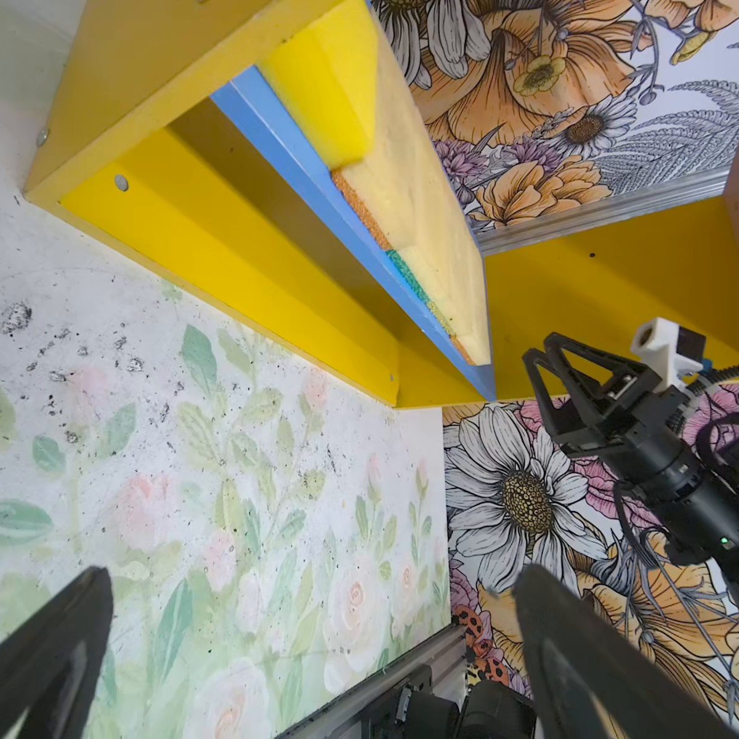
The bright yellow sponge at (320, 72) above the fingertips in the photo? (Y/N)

Y.

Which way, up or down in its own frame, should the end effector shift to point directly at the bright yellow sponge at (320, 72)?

Up.

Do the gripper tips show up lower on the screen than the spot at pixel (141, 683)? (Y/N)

N.

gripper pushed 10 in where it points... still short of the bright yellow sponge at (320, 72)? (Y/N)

N.

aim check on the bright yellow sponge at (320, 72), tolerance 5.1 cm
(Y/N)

N.

